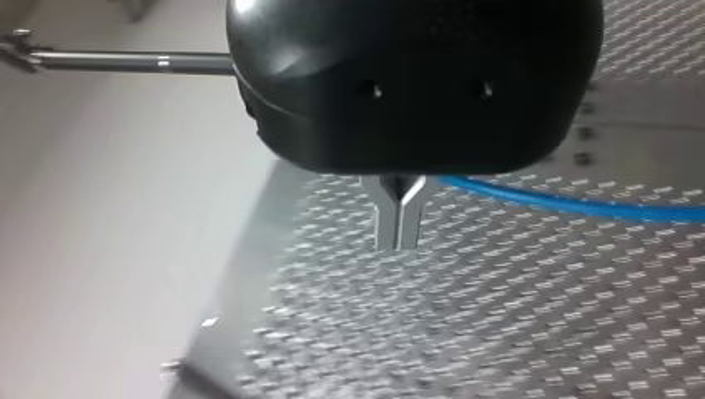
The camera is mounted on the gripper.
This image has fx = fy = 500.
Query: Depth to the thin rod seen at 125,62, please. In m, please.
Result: 0.726 m.
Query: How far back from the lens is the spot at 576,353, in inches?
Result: 13.4 in.
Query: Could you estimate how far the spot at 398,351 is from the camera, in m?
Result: 0.369 m.
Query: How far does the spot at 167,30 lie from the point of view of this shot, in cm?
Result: 194.2 cm.
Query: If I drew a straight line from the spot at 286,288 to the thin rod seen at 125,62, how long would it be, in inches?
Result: 19.5 in.
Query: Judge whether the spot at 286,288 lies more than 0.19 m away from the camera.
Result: Yes.
